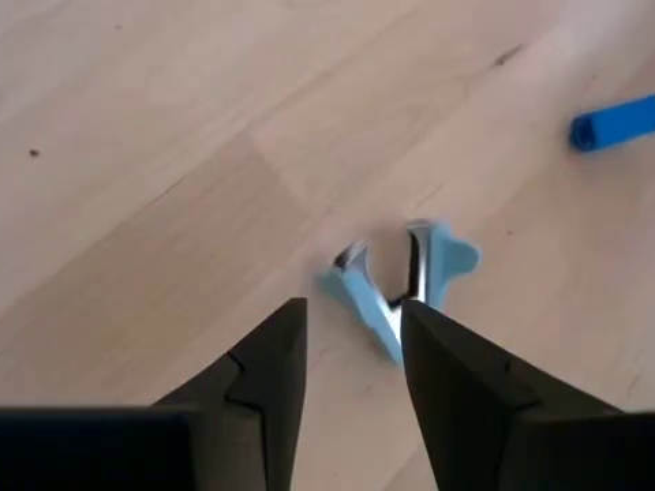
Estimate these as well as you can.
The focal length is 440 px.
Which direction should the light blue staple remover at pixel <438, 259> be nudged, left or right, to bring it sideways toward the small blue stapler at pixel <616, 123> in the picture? right
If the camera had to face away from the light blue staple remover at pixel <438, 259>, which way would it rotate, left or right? left
